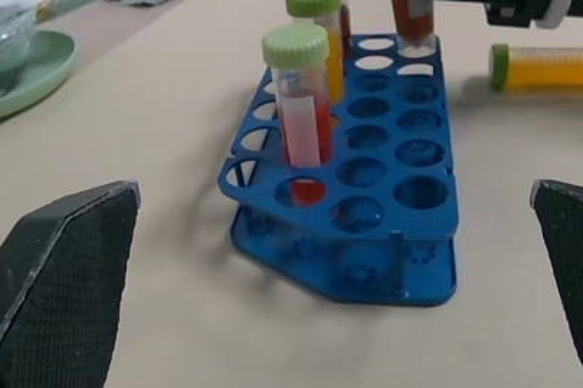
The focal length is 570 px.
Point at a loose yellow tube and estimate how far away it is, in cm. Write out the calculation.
Pixel: (572, 66)
Edges: (570, 48), (570, 92)
Span in pixels = 92 − 48 = 44 px
True span ≈ 3.4 cm
Depth = focal length × true span / span in pixels = 570 × 3.4 / 44 = 44.0 cm
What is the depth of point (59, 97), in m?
0.55
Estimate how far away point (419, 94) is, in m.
0.38
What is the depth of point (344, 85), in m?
0.39
